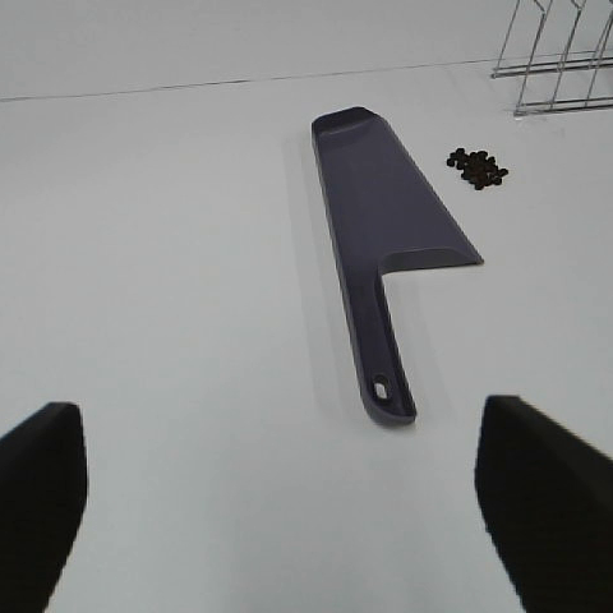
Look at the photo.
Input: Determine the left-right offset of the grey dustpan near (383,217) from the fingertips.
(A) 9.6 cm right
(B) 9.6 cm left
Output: (A)
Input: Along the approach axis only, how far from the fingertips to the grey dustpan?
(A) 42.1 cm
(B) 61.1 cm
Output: (A)
